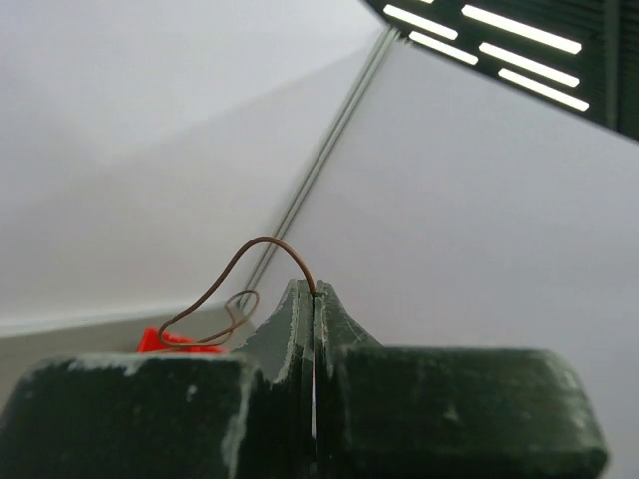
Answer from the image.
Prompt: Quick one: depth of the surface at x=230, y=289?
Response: The camera is 126.1 cm from the surface at x=230, y=289.

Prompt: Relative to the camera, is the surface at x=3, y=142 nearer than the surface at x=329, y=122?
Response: Yes.

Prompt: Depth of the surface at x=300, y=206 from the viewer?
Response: That's 120.1 cm.

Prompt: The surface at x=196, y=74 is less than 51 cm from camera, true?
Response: No.

